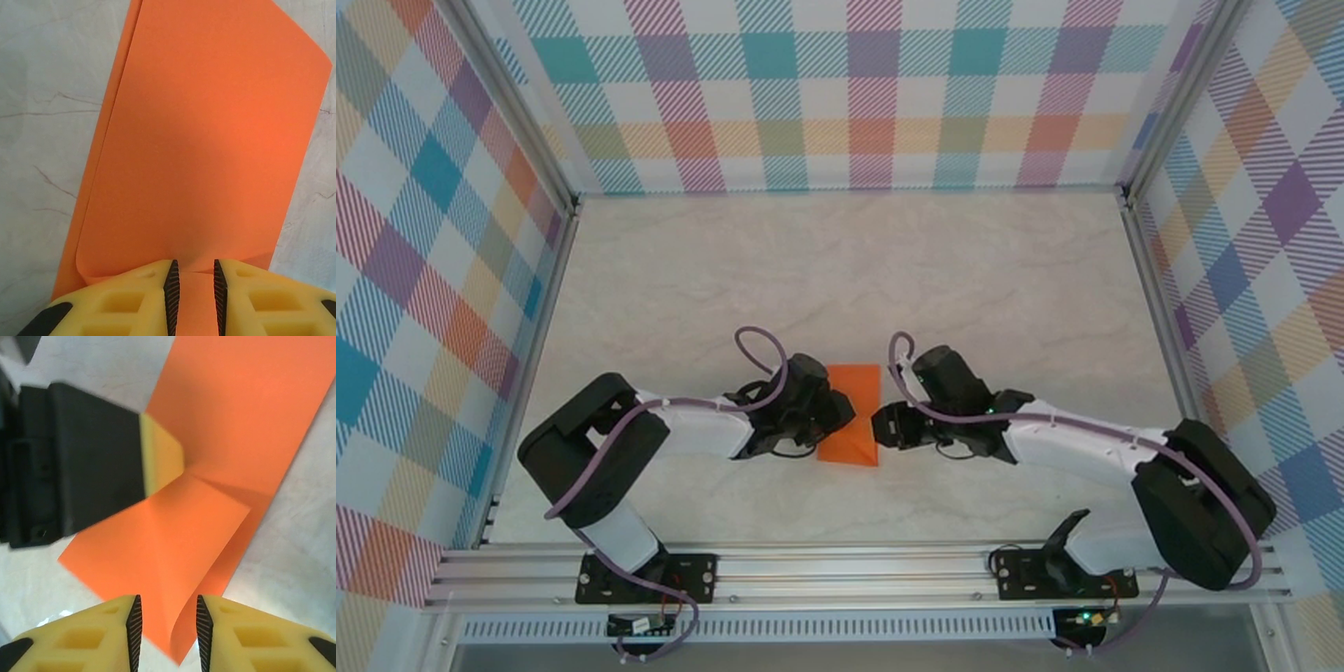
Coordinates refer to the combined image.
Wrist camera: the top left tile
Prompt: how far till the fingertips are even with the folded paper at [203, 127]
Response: about 0.8 in

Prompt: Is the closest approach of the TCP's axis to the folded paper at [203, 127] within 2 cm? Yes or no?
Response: no

